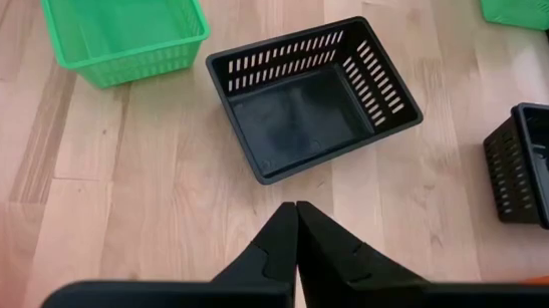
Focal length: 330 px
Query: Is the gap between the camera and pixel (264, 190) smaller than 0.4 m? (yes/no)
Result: Yes.
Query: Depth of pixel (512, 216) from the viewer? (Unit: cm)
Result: 29.6 cm.
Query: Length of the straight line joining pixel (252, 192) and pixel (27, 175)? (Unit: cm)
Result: 17.5 cm.
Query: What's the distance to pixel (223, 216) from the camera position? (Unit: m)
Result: 0.263 m.
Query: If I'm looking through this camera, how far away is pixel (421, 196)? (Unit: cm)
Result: 30.8 cm.
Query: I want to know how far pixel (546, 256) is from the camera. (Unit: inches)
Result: 12.4 in.
